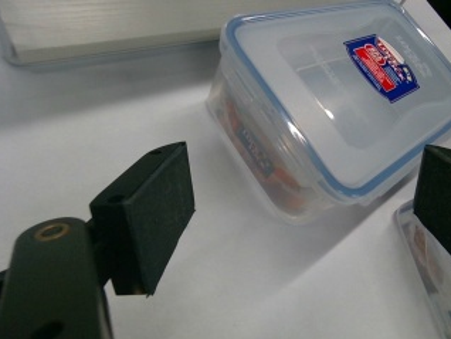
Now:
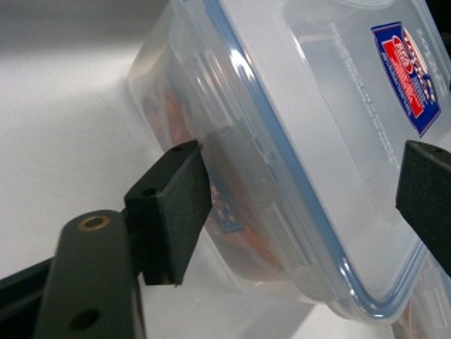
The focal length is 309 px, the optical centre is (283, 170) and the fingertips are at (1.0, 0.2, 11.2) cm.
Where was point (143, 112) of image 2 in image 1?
[216, 117]
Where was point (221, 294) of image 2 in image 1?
[273, 223]
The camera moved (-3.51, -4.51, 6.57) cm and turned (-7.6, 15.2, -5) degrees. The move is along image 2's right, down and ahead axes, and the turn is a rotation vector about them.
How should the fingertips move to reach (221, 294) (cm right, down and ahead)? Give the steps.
Same point in image 1: (273, 223)
Lens distortion: small
Corrected for the turn = (273, 223) rotated by (7.6, -15.2, 5) degrees = (186, 178)
Disparity in y = 178 − 294 = -116 px
Pixels from centre = 178 − 170 = 8 px
Depth = (focal length × move down − pixels from centre × move ahead) / disparity = (309 × (-4.51) − 8 × 6.57) / (-116) = (-1393.59 − 52.56) / (-116) = -1446.15 / (-116) = 12.5 cm
Right of the camera = (x − centre x) × depth / focal length = (221 − 283) × 12.5 / 309 = -2.5 cm
Down from the camera = (y − centre y) × depth / focal length = (294 − 170) × 12.5 / 309 = 5.0 cm
From the fingertips = (right, down, depth) − fingertips = (-2.5, 5.0, 12.5) − (1.0, 0.2, 11.2) = (-3.5, 4.8, 1.3) cm
Between the fingers? no
